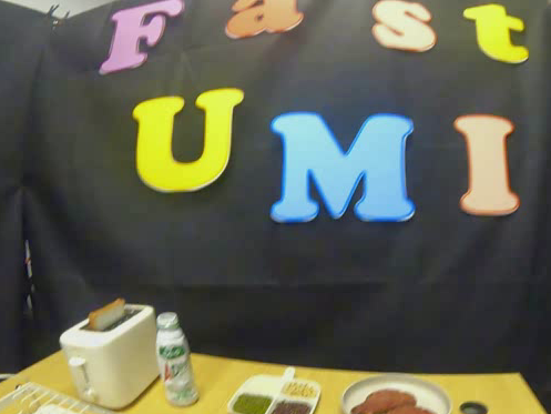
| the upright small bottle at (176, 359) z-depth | 22.6 inches |
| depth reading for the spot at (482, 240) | 31.8 inches |
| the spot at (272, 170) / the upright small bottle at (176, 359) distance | 21.4 inches |
